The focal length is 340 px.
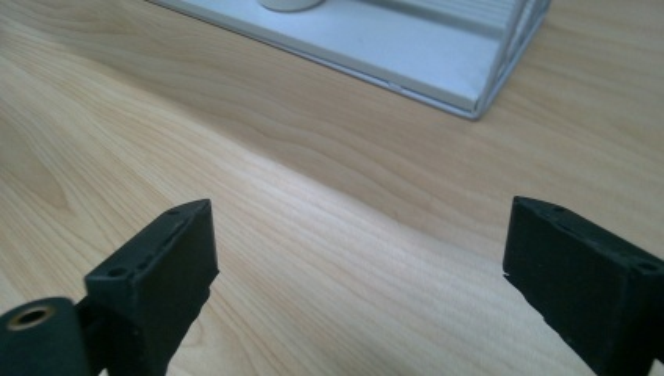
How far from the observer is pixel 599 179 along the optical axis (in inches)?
7.34

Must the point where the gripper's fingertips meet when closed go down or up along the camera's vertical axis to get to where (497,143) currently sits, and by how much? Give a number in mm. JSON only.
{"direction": "up", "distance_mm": 33}

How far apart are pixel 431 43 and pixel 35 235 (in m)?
0.271

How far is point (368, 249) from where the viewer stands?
0.169 meters

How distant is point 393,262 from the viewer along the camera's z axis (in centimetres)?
16.5

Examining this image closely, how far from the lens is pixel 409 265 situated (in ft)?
0.537

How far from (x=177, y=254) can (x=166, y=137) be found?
174 mm

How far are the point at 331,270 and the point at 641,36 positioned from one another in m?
0.300

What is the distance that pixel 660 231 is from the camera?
6.58 inches

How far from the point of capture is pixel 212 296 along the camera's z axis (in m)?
0.160

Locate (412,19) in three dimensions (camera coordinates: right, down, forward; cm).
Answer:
(6.3, -13.0, 26.1)

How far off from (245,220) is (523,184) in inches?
6.06

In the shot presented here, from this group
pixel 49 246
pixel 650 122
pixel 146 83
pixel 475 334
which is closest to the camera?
pixel 475 334

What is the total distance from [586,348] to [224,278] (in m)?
0.141

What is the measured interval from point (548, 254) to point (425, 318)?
0.272ft

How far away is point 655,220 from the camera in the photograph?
0.559ft

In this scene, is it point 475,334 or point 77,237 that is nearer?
point 475,334

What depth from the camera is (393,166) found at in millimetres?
198

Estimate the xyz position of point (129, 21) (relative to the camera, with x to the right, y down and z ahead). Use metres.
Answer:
(-0.191, -0.157, 0.319)

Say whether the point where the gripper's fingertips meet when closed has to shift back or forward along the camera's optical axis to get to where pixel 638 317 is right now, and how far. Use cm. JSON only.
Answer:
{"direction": "back", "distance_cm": 5.1}

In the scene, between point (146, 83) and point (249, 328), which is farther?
point (146, 83)

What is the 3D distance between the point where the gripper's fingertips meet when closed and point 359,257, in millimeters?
62

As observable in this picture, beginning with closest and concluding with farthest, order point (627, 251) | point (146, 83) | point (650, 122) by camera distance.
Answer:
point (627, 251) → point (650, 122) → point (146, 83)

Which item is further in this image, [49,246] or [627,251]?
[49,246]

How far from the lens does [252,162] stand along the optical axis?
0.206m

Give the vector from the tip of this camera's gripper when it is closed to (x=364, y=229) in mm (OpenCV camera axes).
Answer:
(8, 15, 63)

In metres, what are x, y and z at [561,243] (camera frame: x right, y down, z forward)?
(0.051, 0.012, 0.075)
